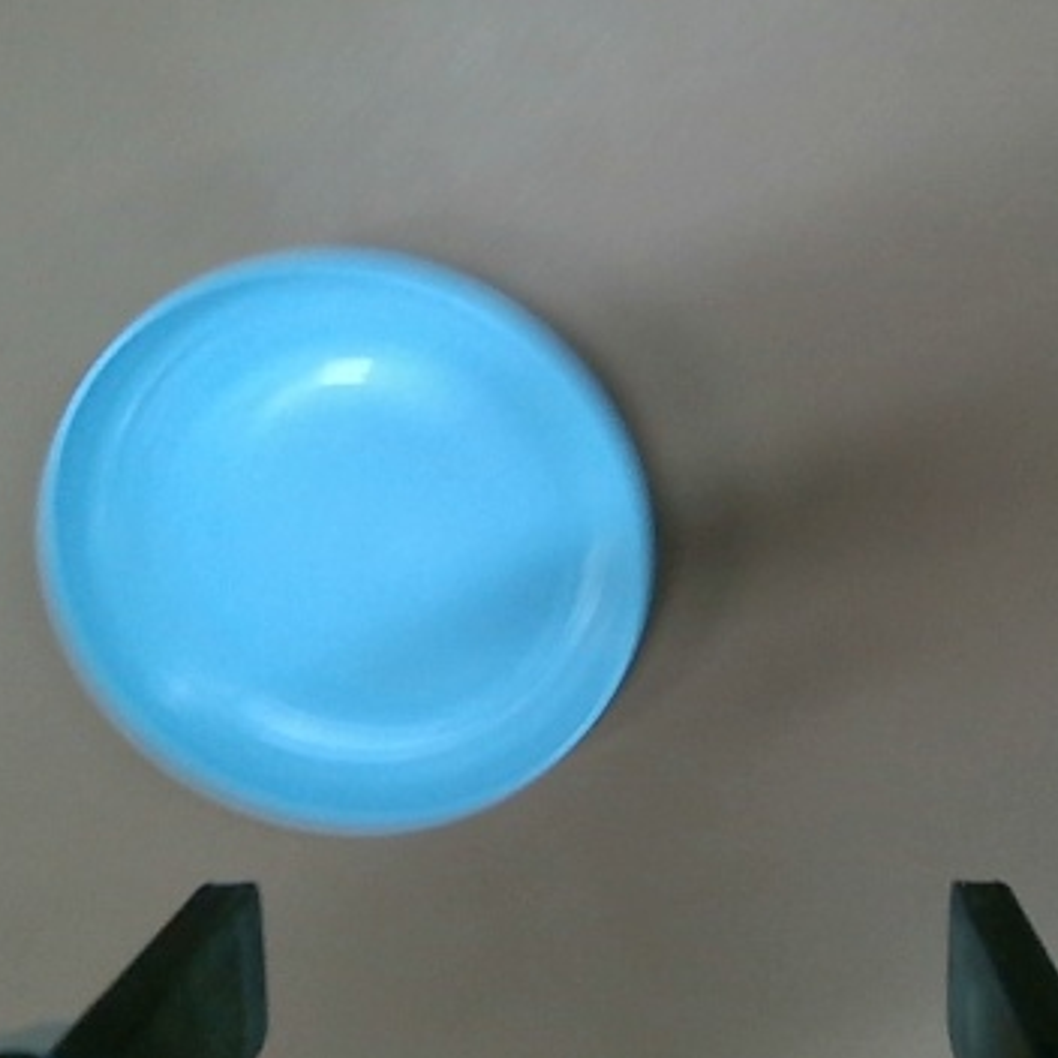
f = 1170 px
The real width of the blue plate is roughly 19.8 cm.
